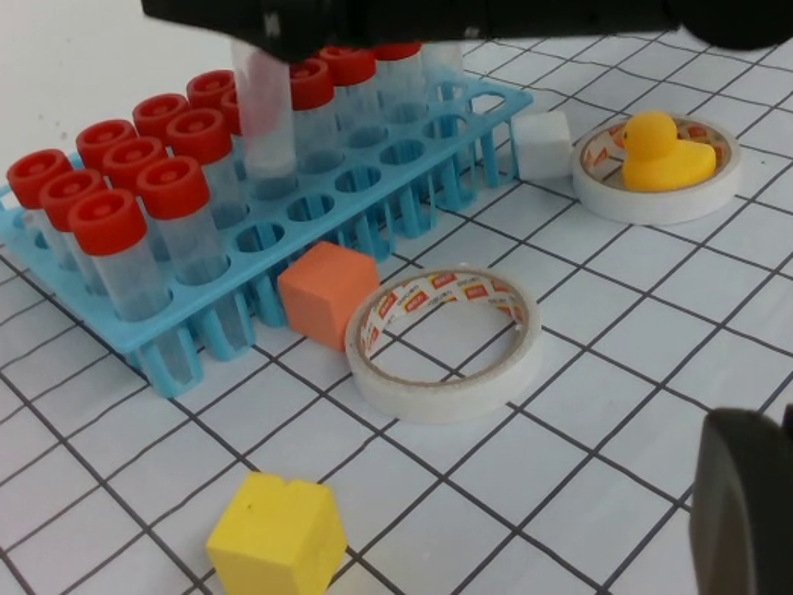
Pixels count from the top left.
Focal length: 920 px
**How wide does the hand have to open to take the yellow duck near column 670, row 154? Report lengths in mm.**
50 millimeters

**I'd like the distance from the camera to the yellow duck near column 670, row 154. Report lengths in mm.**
506 millimeters

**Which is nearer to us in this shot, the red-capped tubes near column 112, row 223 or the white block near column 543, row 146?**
the red-capped tubes

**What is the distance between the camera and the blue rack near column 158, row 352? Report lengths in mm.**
425 millimeters

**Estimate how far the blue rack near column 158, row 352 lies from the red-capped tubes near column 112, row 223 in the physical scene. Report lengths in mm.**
73 millimeters

